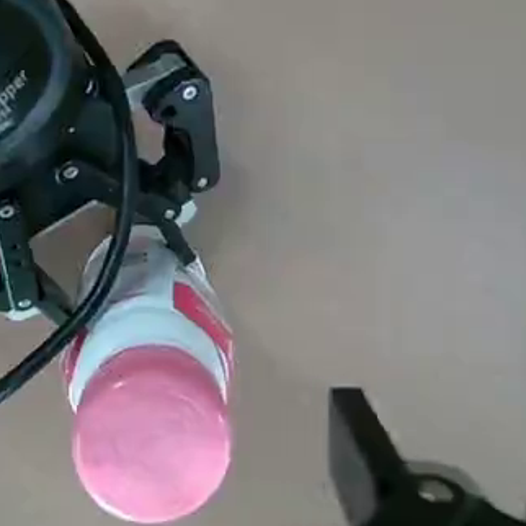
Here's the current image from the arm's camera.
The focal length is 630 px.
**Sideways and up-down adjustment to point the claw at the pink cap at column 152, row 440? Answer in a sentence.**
Lining the jaws up with the pink cap at column 152, row 440 requires a translation of 0.001 meters right and 0.011 meters down.

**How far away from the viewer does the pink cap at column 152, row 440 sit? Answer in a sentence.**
Looking through the camera, the pink cap at column 152, row 440 is about 0.155 meters away.

